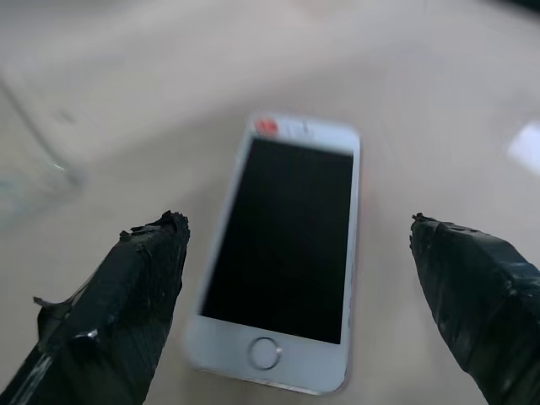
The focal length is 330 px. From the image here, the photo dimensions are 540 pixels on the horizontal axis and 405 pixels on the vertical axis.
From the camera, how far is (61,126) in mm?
162

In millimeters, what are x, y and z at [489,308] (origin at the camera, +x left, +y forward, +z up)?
(-42, 63, -20)

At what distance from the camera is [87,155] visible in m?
0.153

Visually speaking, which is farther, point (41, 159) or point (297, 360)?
point (41, 159)

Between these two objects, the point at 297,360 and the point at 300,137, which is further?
the point at 300,137

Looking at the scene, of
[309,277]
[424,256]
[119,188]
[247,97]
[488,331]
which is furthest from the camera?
[247,97]

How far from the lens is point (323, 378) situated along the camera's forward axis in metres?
0.105

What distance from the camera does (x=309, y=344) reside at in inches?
4.32

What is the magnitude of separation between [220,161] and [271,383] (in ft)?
0.309

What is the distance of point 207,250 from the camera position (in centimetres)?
13.1

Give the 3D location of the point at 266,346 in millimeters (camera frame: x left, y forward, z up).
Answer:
(0, 109, -47)

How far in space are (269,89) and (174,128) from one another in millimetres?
55

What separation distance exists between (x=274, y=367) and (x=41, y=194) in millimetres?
119

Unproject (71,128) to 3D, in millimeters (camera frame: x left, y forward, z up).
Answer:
(96, 162, 36)

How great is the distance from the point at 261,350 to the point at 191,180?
0.253ft

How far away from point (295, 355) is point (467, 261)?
0.204ft

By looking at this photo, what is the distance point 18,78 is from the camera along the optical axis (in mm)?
179

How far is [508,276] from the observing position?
0.203 ft

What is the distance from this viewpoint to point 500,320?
0.060m

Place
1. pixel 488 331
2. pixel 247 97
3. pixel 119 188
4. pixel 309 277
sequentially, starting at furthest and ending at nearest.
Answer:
pixel 247 97, pixel 119 188, pixel 309 277, pixel 488 331

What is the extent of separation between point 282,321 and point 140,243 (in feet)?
0.196

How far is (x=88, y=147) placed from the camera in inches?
6.15

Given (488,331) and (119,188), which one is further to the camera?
(119,188)
